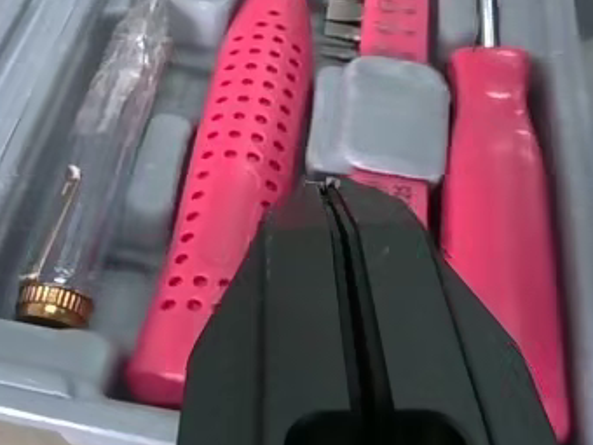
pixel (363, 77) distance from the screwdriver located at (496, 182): 3.7 cm
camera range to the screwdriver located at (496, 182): 13.5 cm
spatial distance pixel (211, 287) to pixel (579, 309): 6.7 cm
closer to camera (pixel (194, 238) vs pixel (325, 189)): pixel (325, 189)
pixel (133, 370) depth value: 11.3 cm
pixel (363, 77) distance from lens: 14.9 cm
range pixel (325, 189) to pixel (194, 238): 4.2 cm
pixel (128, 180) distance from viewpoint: 13.6 cm
